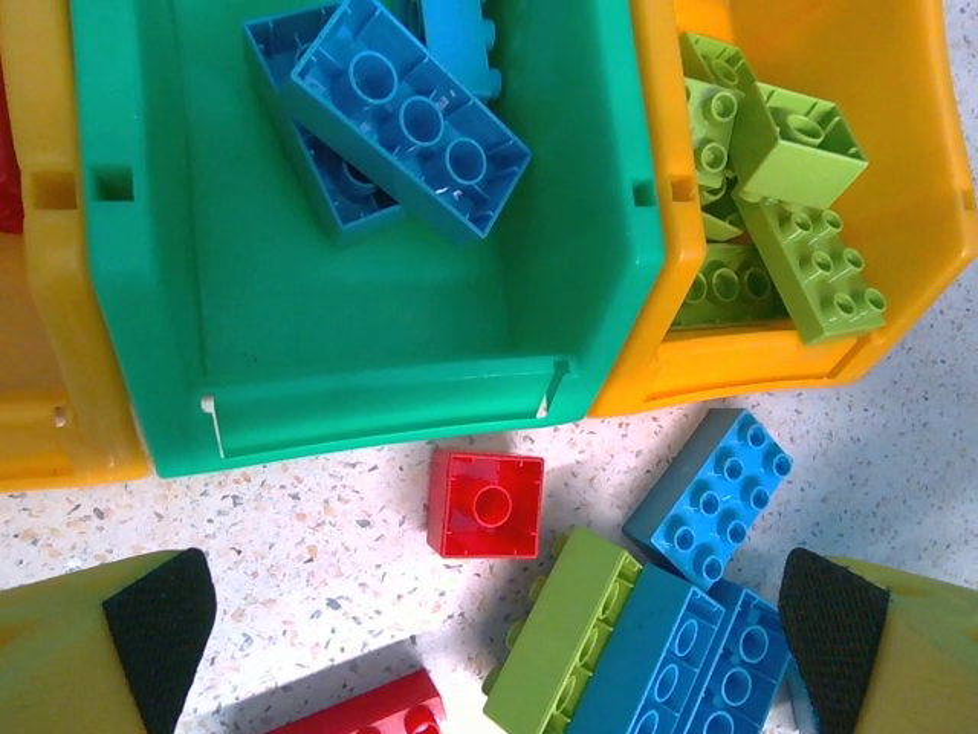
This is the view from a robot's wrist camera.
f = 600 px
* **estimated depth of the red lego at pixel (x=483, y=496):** 19 cm
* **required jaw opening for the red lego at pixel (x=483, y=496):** 3 cm
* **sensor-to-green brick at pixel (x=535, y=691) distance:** 18 cm
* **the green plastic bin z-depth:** 18 cm
